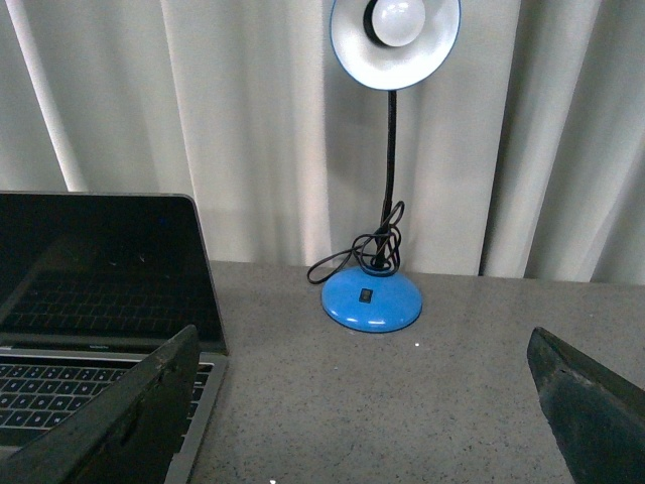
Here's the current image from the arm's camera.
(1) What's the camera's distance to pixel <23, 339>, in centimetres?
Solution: About 45.6 centimetres.
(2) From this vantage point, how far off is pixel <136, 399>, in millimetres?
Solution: About 72 millimetres.
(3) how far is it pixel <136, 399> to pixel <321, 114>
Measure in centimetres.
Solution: About 48.2 centimetres.
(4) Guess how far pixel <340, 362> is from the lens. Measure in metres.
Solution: About 0.463 metres.
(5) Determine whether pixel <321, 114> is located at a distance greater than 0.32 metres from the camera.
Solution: Yes.
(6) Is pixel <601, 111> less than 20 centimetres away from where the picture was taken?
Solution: No.
